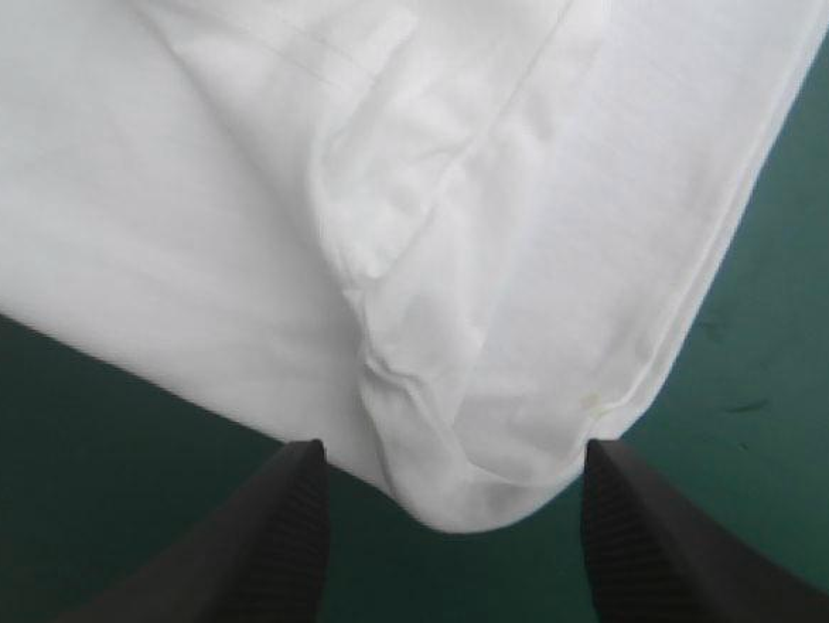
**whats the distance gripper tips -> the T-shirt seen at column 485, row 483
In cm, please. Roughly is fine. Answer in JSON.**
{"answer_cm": 4}

